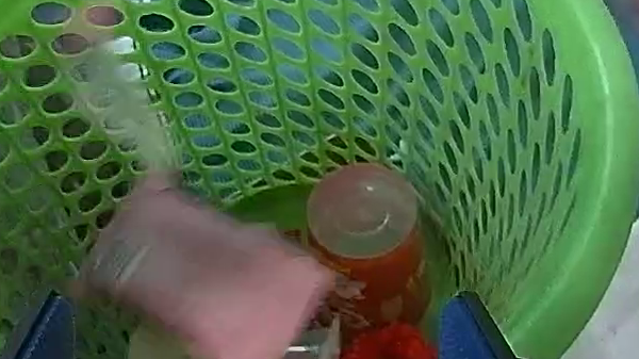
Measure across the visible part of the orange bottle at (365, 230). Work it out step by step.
Physical size ≈ 8.3 cm
Edge pixels: (361, 163), (371, 324)
Size in pixels = √((371 - 361)² + (324 - 163)²) = 161 px
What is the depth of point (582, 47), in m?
0.202
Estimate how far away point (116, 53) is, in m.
0.329
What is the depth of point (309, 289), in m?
0.244
